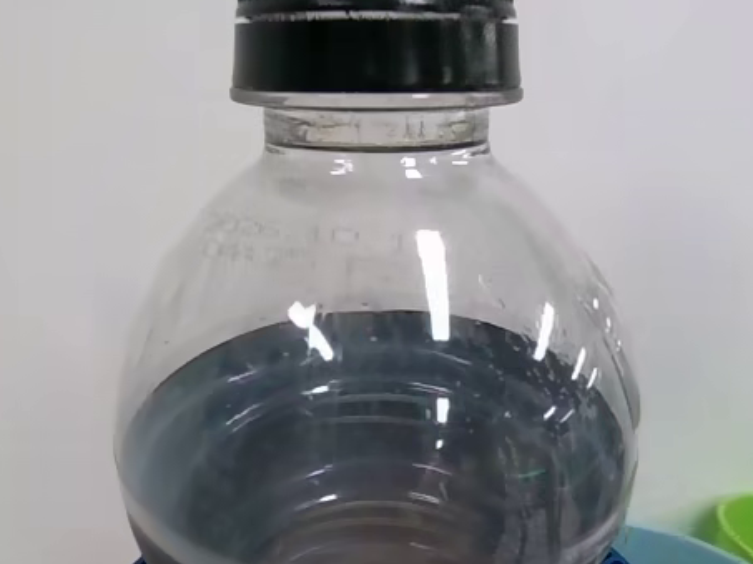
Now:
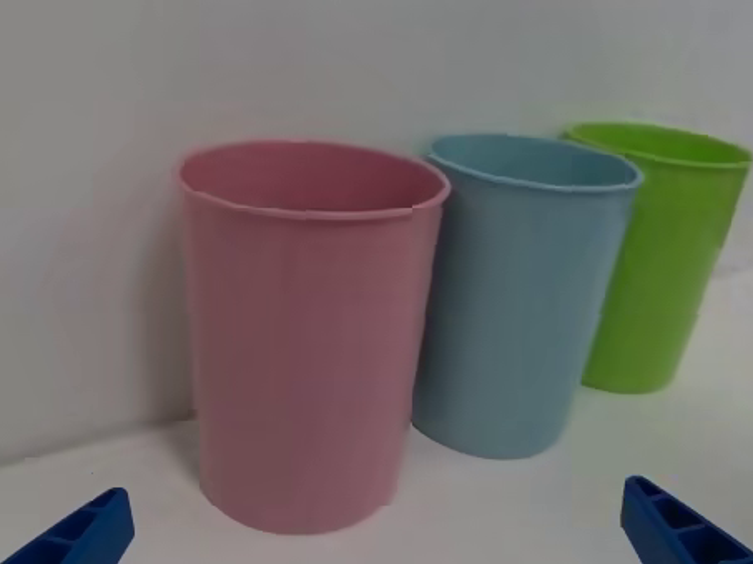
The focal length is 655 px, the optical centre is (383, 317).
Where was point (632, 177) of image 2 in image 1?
out of view
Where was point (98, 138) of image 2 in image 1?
[119, 536]
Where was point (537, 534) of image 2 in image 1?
out of view
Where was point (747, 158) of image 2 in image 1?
out of view
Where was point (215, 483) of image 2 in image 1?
out of view
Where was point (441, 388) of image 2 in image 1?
out of view
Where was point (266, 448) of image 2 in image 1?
out of view
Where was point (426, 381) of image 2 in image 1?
out of view
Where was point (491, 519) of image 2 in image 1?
out of view
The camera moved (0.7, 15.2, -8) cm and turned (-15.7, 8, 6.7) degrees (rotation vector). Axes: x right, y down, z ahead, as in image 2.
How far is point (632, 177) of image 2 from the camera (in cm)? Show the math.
Same point in image 1: out of view, so can't triangulate
Estimated depth ≈ 48.1 cm
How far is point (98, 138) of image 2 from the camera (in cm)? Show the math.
Same point in image 1: (119, 536)
Lens distortion: small
Without the rotation = (119, 536) rotated by (15.7, -8, -6.7) degrees = (43, 391)
Shift in y = 391 - 138 = 253 px
Pixels from centre = 391 - 317 = 74 px
Depth = (focal length × move down - pixels from centre × move ahead) / shift = (655 × 15.2 - 74 × (-8)) / 253 = (9956 - (-592)) / 253 = 10548 / 253 = 41.7 cm
